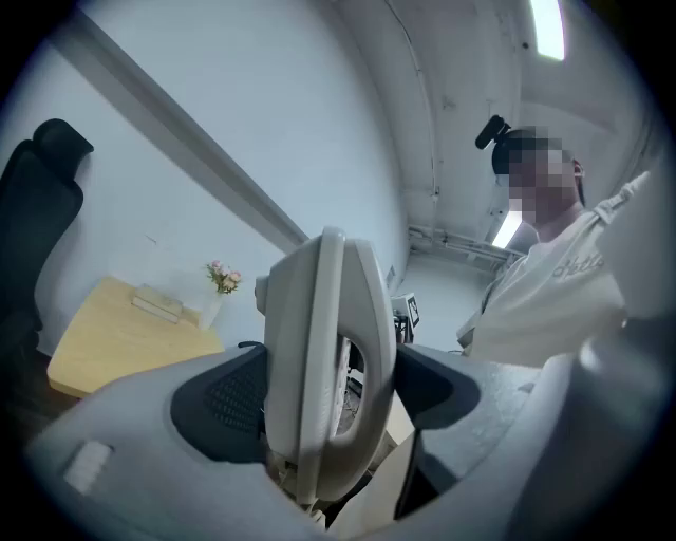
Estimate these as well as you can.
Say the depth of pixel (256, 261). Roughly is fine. approximately 96 centimeters
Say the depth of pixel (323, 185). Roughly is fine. approximately 100 centimeters
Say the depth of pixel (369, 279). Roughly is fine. approximately 8 centimeters
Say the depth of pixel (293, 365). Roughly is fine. approximately 7 centimeters
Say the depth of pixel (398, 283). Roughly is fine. approximately 316 centimeters
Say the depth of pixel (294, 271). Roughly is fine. approximately 8 centimeters
